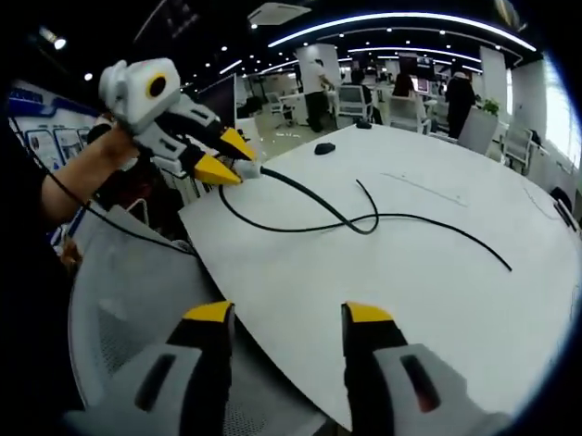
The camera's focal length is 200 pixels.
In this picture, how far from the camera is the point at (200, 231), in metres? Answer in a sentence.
The z-distance from the camera to the point at (200, 231) is 0.508m.
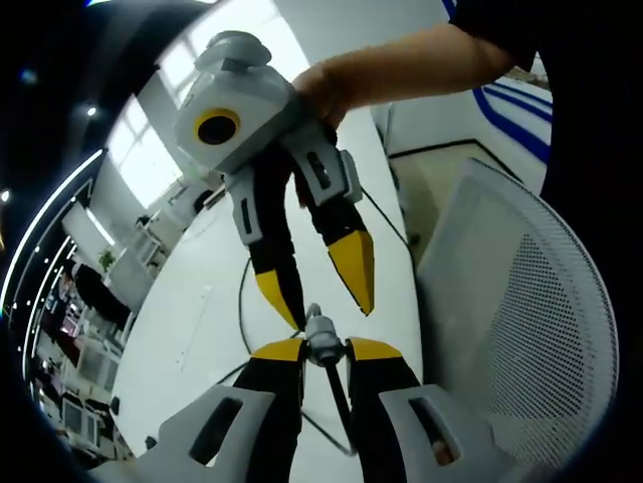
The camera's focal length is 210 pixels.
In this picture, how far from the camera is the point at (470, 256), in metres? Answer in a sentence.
The z-distance from the camera to the point at (470, 256) is 0.227m.
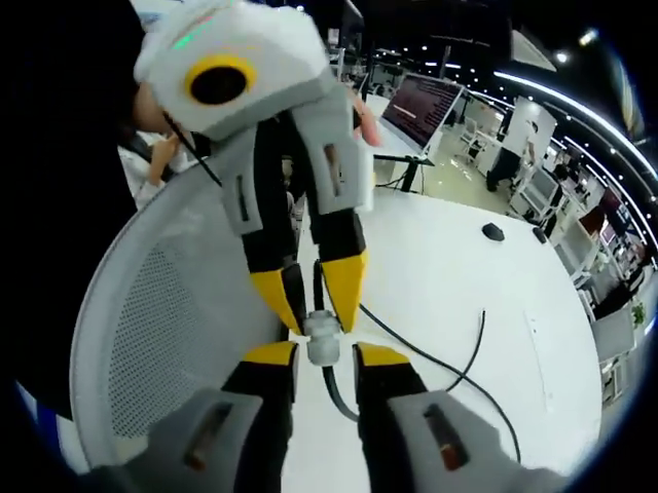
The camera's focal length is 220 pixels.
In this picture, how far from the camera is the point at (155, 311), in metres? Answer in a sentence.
The z-distance from the camera to the point at (155, 311) is 0.149m.
